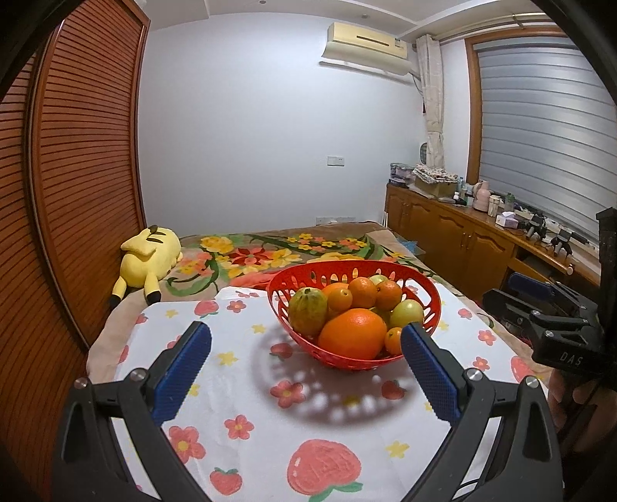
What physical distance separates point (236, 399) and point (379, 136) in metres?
2.38

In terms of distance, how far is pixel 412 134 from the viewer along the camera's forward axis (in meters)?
2.08

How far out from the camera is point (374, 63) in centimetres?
160.5

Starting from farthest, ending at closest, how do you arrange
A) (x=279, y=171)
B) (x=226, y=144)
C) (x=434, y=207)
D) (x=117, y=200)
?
(x=279, y=171), (x=226, y=144), (x=434, y=207), (x=117, y=200)

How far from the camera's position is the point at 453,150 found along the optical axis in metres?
1.72

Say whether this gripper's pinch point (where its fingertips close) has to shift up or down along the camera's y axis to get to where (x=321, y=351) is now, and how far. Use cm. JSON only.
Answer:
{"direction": "down", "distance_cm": 6.1}

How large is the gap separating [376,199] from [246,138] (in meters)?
1.41

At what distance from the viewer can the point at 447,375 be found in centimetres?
6.8

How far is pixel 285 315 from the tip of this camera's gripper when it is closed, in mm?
198

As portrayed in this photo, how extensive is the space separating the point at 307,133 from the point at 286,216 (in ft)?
2.62

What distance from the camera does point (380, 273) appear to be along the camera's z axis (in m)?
0.41

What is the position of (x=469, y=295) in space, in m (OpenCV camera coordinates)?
(1.129, 0.271, 1.348)

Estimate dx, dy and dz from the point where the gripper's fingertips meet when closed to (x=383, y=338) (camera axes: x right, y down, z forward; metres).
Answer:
(0.095, 0.065, 0.138)

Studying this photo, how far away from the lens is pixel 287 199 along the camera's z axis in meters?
2.14

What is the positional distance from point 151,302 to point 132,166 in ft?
2.26

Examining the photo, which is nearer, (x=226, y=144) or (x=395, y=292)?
(x=395, y=292)

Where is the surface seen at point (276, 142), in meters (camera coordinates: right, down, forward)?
(-0.262, -0.991, 1.883)

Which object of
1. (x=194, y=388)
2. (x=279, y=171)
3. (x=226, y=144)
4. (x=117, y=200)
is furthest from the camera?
(x=279, y=171)

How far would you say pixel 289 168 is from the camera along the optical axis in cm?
201.6

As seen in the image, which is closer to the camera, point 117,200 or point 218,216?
point 117,200

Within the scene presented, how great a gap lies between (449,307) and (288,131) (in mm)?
1921

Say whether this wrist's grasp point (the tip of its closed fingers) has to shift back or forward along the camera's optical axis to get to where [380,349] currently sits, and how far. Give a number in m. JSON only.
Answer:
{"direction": "forward", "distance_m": 0.136}

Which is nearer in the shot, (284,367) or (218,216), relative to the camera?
(284,367)

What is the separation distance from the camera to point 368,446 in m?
0.20

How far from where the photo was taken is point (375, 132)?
201.3cm

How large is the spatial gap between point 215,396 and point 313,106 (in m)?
2.17

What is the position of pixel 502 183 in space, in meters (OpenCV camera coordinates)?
(1.554, -0.578, 1.331)
